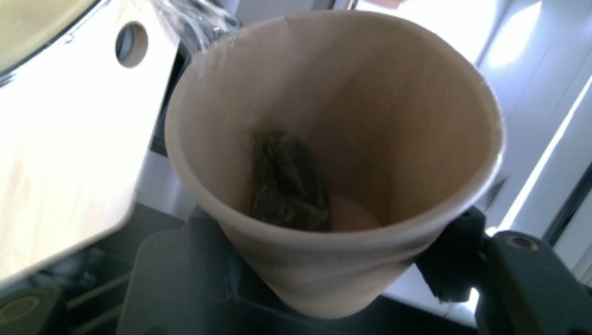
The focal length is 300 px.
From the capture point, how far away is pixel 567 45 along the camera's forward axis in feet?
5.829

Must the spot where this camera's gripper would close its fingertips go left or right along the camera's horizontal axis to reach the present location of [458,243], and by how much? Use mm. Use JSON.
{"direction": "right", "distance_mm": 30}

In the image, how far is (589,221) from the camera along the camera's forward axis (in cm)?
202.3

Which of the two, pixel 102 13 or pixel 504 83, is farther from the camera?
pixel 504 83

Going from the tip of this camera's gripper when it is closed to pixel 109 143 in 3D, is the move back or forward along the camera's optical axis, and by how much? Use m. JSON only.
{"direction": "forward", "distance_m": 0.237}

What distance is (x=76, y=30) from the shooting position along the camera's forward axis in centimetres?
11.6

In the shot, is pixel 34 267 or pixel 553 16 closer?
pixel 34 267

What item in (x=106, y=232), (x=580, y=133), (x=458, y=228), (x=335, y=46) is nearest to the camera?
(x=458, y=228)

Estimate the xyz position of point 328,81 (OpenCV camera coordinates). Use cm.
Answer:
(1.1, -2.8, 9.9)

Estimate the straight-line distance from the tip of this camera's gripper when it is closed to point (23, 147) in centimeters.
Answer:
27.4

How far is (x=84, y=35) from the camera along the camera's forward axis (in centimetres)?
26.4

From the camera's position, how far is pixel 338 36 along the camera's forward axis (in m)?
0.089

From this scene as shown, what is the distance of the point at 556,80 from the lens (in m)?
1.851

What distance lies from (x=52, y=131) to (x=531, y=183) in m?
2.594

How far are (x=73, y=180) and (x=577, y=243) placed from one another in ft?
9.366

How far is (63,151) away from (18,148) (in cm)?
4.4

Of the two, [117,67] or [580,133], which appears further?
[580,133]

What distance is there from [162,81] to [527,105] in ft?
7.444

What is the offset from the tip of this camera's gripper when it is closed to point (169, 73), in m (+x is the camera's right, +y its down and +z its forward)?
(-0.179, -0.137, 0.297)

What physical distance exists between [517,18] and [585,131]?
863 millimetres

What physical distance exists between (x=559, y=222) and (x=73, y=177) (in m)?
2.793

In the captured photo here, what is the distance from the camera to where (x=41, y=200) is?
0.936 feet

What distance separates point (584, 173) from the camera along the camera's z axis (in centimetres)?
199.6

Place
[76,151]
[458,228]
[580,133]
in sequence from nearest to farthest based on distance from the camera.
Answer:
[458,228]
[76,151]
[580,133]

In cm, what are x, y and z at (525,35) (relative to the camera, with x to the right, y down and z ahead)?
(137.6, -79.1, 179.0)

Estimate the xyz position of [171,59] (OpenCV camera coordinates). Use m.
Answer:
(-0.163, -0.144, 0.399)

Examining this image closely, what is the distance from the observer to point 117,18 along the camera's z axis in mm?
292
